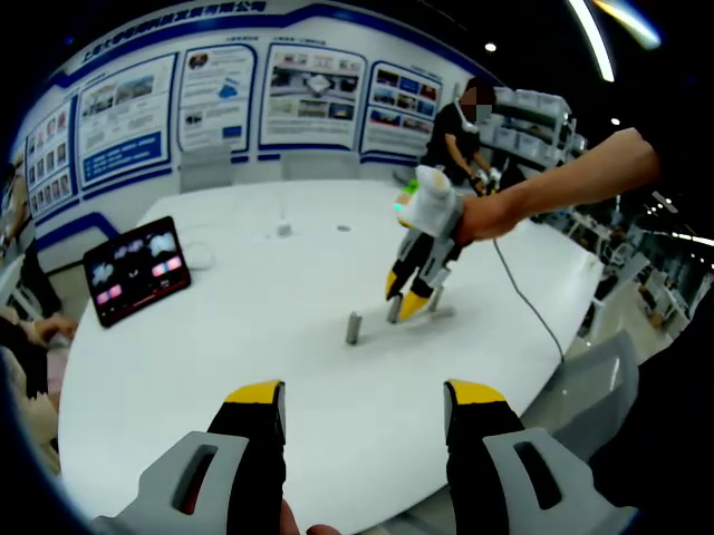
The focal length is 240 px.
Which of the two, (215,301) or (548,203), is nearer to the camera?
(548,203)

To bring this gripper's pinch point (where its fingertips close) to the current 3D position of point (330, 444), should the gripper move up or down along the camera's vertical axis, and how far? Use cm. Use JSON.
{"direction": "down", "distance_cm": 12.6}

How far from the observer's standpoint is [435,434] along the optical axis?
0.224 metres

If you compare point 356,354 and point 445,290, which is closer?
point 356,354

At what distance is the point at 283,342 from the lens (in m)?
0.312

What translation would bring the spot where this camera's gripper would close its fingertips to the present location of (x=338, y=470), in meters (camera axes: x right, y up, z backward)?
(-0.026, -0.145, -0.064)

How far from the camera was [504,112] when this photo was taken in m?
1.916

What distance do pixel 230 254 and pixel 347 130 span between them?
6.784 ft

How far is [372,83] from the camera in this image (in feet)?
5.855

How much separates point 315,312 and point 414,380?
185mm

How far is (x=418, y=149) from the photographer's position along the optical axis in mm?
2498

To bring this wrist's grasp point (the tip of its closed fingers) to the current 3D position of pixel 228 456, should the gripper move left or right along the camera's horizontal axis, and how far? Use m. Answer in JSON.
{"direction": "left", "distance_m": 0.041}

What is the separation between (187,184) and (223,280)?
160.4 cm

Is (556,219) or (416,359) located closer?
(416,359)

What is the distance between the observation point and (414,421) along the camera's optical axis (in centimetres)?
23.8

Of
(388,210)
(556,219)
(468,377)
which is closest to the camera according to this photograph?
(468,377)

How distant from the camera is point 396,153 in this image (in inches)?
94.92

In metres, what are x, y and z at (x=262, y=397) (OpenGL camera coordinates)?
(-0.041, -0.052, -0.083)

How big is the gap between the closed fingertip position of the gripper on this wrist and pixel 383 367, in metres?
0.201

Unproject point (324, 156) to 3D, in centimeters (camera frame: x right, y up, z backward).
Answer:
(-18.5, 58.6, -108.1)

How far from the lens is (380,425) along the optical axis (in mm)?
232

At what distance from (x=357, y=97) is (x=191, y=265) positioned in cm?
222.6

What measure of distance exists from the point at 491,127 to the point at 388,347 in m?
2.933

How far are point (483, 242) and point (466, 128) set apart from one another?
1067 millimetres

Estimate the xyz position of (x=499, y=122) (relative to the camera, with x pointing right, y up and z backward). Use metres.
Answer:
(1.733, 1.893, -2.145)

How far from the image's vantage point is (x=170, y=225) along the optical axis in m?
0.342

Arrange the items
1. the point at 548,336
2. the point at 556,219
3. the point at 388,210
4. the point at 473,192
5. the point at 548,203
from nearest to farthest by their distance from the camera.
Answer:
1. the point at 548,203
2. the point at 548,336
3. the point at 388,210
4. the point at 473,192
5. the point at 556,219
